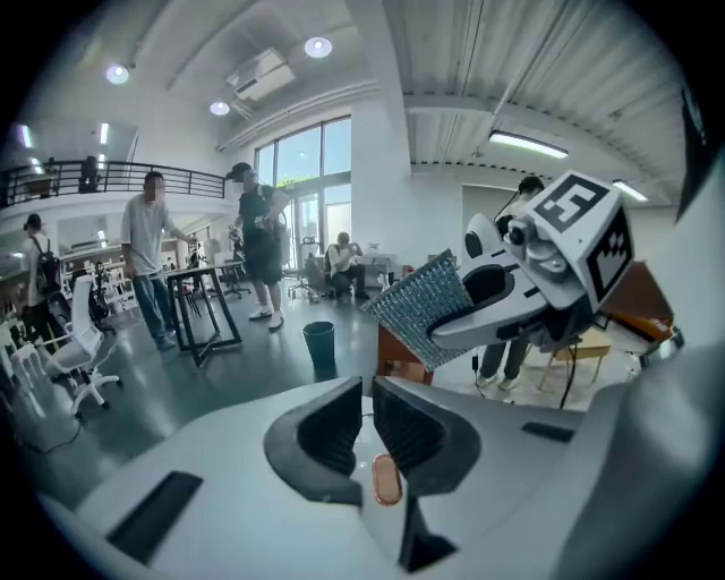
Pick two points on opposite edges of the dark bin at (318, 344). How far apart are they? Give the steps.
Actual size: about 35.0 cm
Edge pixels: (318, 322), (318, 366)
Size in pixels = 366 - 322 = 44 px
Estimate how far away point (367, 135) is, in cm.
332.4
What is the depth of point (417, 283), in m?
0.137
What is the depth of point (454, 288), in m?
0.133
